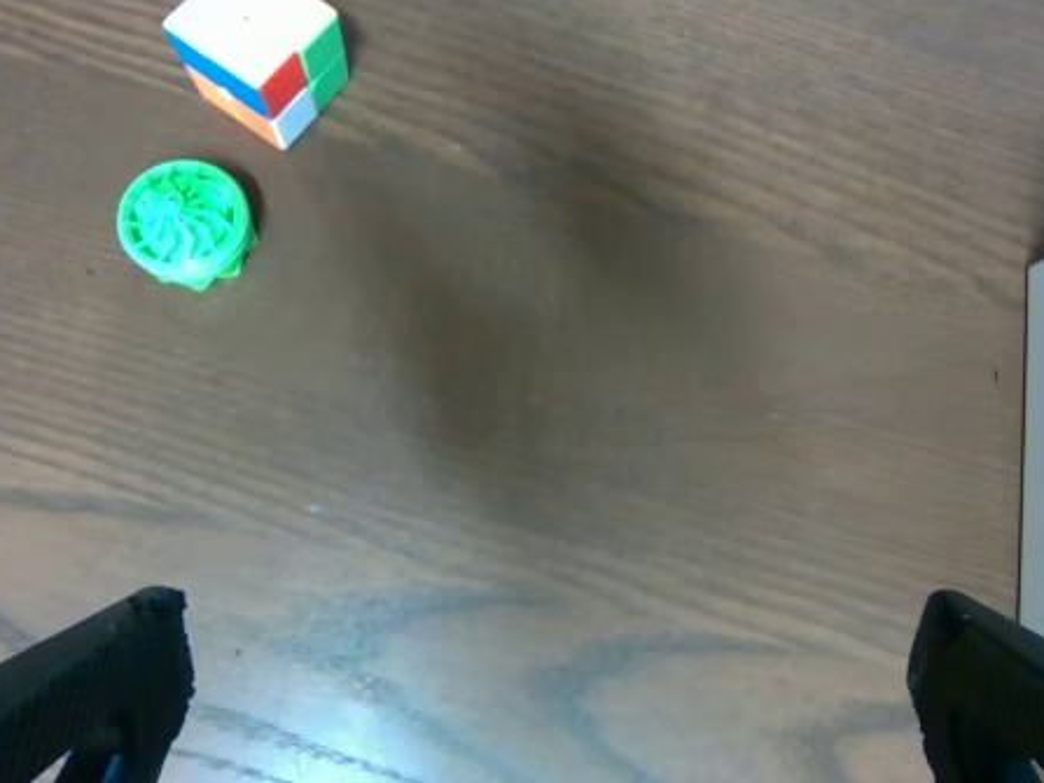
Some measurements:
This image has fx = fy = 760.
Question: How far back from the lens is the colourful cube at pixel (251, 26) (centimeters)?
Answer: Depth: 30.7 centimeters.

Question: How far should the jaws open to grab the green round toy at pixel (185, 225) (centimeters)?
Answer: 5.4 centimeters or so.

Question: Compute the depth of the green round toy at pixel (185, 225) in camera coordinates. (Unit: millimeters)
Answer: It's about 310 millimeters away.

